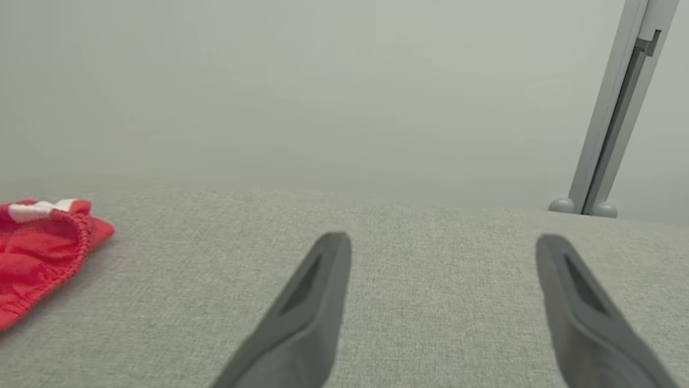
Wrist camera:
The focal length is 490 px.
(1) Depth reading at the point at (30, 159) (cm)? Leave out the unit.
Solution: 83.5
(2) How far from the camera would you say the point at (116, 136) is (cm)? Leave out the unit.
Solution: 79.0
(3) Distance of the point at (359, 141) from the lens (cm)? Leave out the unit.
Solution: 72.2
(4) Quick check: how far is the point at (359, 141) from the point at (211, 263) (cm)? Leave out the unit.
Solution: 41.3
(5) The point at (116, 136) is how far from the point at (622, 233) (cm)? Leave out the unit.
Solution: 70.0
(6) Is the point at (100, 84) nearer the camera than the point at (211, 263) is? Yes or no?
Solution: no
